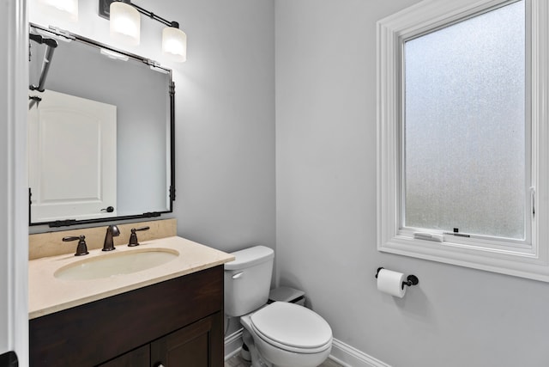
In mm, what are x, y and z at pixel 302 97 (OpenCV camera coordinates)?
(206, -633, 1952)

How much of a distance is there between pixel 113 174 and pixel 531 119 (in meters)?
1.95

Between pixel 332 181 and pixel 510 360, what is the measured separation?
1200mm

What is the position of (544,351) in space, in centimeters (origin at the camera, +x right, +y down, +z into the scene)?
(112, 70, 110)

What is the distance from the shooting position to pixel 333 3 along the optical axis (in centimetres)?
176

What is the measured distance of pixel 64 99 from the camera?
1.18 meters

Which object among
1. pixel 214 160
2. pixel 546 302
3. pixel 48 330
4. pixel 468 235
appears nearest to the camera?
pixel 48 330

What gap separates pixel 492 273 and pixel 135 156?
184cm

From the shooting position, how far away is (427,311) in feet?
4.58

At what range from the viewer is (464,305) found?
1.29m

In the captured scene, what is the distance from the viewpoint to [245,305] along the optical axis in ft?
5.27

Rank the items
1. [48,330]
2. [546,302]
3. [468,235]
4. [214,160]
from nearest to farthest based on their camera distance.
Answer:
[48,330] → [546,302] → [468,235] → [214,160]

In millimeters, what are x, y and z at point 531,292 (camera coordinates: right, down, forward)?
(1094, 464, 1127)

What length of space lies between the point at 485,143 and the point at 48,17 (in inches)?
81.1

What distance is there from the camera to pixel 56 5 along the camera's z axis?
3.61 feet

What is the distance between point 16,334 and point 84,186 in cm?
100

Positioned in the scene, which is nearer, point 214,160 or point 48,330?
point 48,330

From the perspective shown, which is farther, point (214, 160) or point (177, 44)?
point (214, 160)

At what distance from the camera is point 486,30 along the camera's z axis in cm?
128

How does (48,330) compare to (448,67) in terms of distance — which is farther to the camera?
(448,67)

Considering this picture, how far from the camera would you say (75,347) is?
783 millimetres

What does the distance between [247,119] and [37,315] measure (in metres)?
1.55

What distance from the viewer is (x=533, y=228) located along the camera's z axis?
114cm
